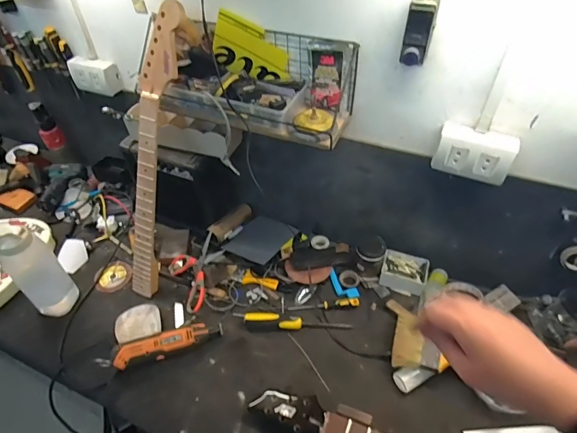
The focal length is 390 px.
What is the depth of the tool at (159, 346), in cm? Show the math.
Edges: (111, 361), (222, 327)
Actual size across the line of sight ≈ 24.9 cm
Size in the image = sqrt((222 - 111)^2 + (361 - 327)^2) = 116 px
Distance = focal length * actual size / size in the image = 390 * 24.9 / 116 = 83.7 cm
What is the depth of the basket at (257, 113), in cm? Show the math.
Edges: (166, 86), (345, 128)
Actual size across the line of sight ≈ 35.2 cm
Size in the image = sqrt((345 - 166)^2 + (128 - 86)^2) = 184 px
Distance = focal length * actual size / size in the image = 390 * 35.2 / 184 = 74.6 cm
